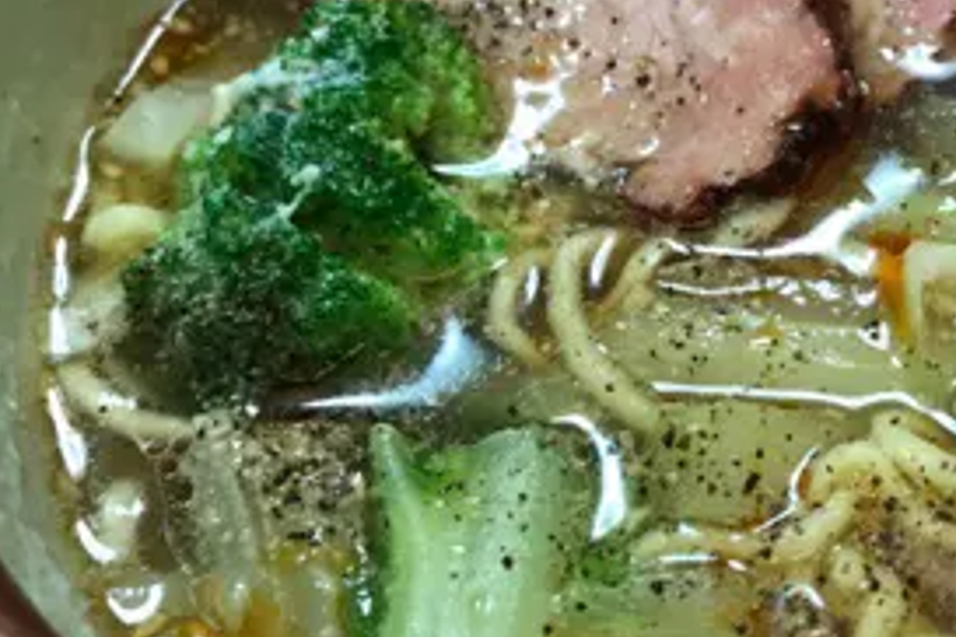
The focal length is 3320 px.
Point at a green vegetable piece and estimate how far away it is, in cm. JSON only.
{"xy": [456, 624], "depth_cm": 27.0}
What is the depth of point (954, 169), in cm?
31.1
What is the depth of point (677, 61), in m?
0.32
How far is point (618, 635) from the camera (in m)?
0.28
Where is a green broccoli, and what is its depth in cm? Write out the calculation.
Location: (320, 208)
Endpoints: (183, 393), (449, 26)
Size in the image = sqrt((449 - 183)^2 + (393 - 26)^2) = 453 px
Real size: about 4.1 cm
Depth = focal length * real size / size in the image = 3320 * 4.1 / 453 = 30.0 cm
